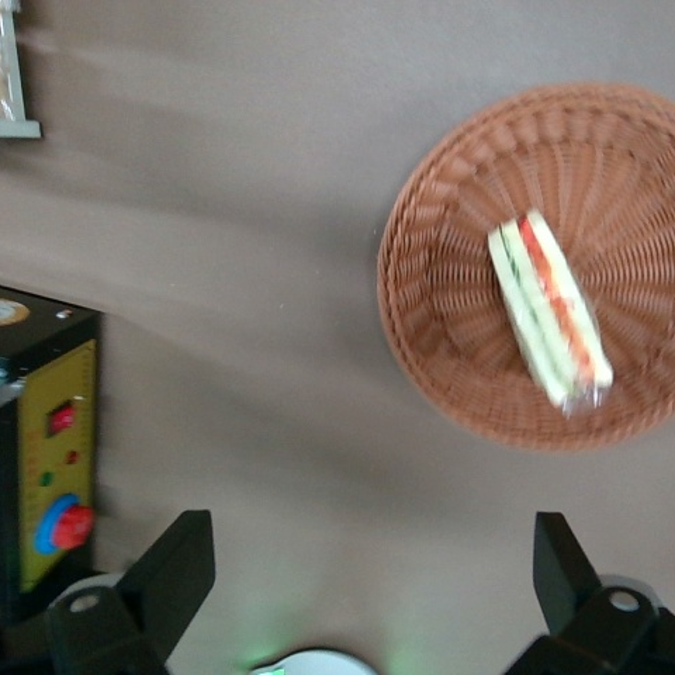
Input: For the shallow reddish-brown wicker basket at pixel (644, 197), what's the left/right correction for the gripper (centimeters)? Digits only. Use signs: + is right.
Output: +19.5
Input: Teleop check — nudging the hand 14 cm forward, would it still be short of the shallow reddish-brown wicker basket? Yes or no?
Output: yes
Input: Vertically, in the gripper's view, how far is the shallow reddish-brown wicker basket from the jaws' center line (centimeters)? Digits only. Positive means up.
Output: +12.3
